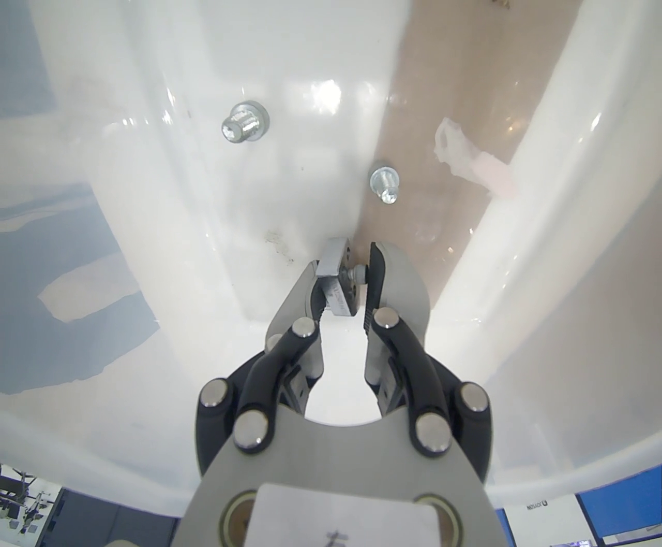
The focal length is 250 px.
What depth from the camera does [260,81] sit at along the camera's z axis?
0.279ft

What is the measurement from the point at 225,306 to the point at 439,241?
13.5cm

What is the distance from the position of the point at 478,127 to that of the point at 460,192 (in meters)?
0.03

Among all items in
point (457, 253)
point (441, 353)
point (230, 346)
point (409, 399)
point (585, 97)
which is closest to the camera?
point (409, 399)

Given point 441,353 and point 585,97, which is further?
point 441,353

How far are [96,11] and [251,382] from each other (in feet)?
0.41

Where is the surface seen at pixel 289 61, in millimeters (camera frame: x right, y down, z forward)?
(-17, -67, 82)

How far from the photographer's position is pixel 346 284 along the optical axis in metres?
0.12

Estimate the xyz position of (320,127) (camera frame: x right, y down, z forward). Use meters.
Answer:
(-0.007, -0.051, 0.096)

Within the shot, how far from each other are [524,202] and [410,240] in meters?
0.06

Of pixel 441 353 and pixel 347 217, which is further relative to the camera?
pixel 441 353

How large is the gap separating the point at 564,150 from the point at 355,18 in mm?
103

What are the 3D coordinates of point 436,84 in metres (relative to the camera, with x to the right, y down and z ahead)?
(0.035, -0.063, 0.089)

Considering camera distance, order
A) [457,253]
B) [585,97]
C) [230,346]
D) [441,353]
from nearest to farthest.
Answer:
[585,97] → [457,253] → [230,346] → [441,353]

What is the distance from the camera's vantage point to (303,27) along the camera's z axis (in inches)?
3.02

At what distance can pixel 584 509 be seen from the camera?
1.60m

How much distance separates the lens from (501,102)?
3.69 inches

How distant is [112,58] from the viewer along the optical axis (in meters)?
0.07

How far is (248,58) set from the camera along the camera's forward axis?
0.264 ft

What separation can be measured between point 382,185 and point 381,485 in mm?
95

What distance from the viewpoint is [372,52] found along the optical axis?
0.08 metres

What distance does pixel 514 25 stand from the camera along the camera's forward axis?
7.8cm

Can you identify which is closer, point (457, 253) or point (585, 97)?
point (585, 97)
